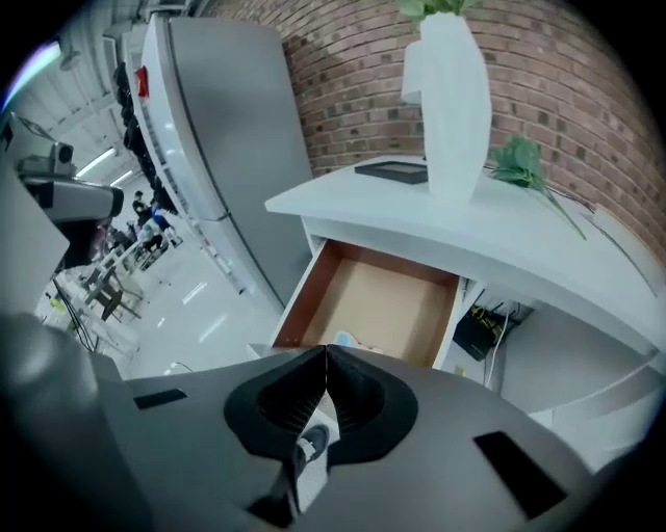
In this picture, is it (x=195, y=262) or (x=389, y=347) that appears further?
(x=195, y=262)

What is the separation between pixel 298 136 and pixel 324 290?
2.394 ft

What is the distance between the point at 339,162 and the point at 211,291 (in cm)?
145.2

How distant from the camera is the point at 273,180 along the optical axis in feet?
1.966

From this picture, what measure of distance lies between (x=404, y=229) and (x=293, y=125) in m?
0.802

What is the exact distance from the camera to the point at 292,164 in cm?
65.3

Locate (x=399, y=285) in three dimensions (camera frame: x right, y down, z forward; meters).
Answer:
(0.155, 0.042, 0.345)

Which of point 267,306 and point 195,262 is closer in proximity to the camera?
point 267,306

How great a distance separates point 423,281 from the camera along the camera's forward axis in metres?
0.326

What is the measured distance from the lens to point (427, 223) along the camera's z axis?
124 millimetres

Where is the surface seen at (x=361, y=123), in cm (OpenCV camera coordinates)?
(12.6, -61.2, 52.4)

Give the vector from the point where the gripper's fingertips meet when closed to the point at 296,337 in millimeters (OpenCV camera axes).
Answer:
(-80, 118, 253)

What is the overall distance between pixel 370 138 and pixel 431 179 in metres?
0.596

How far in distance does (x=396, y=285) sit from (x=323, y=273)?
6.97 inches

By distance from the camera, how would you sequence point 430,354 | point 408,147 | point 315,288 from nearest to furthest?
1. point 430,354
2. point 315,288
3. point 408,147

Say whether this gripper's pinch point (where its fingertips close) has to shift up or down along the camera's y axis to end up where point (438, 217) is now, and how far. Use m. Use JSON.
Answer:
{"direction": "up", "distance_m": 0.100}

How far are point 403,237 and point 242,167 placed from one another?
0.599 metres

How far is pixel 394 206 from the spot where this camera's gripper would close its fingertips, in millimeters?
153

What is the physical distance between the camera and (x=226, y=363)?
0.802m

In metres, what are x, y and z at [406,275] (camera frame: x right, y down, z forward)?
(0.174, 0.021, 0.347)

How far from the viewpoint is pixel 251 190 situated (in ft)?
1.753

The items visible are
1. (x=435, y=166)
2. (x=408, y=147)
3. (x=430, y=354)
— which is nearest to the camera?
(x=435, y=166)

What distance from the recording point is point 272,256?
71.3 centimetres

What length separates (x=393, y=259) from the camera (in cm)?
33.0

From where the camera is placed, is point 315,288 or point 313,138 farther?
point 313,138

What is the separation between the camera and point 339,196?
0.211m

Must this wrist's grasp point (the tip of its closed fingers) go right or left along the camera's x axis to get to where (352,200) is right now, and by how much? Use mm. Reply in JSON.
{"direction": "right", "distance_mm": 33}
